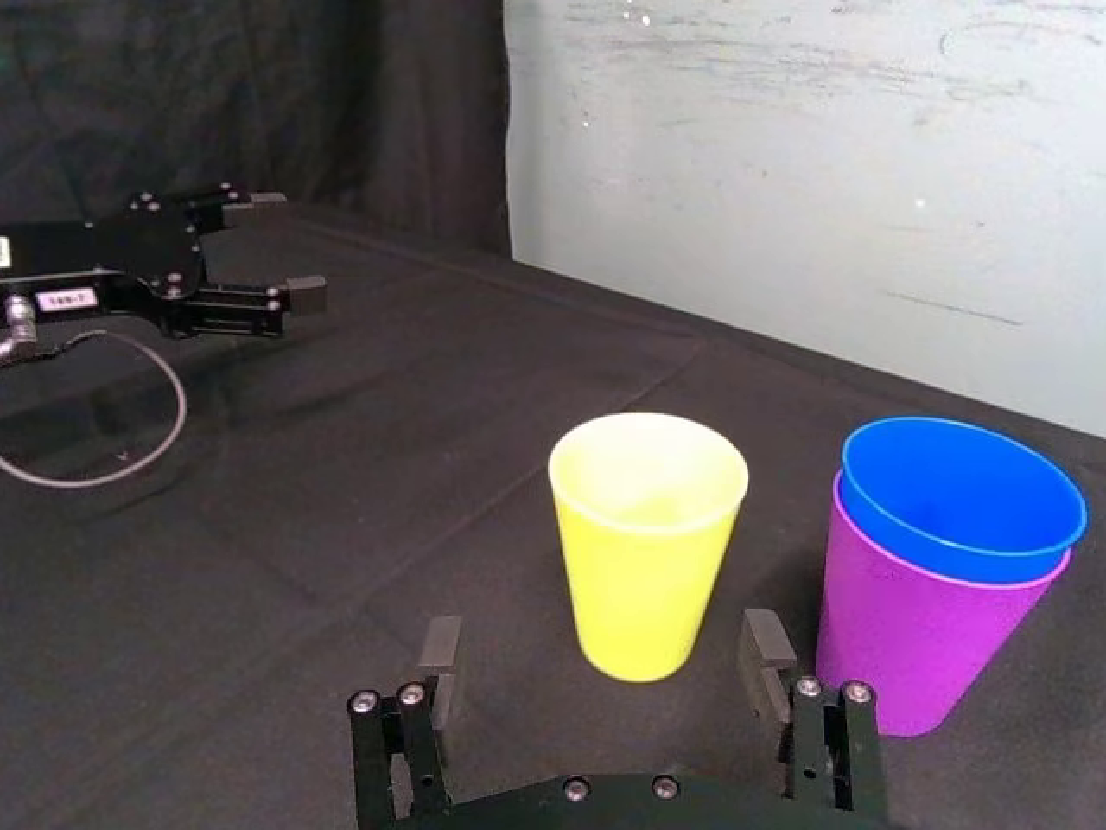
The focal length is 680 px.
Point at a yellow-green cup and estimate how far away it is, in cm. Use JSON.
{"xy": [650, 485], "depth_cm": 25.4}
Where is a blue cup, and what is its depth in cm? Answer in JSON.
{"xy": [970, 505], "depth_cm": 22.4}
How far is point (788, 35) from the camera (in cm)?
63.1
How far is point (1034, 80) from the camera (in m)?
0.524
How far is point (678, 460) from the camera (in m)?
0.246
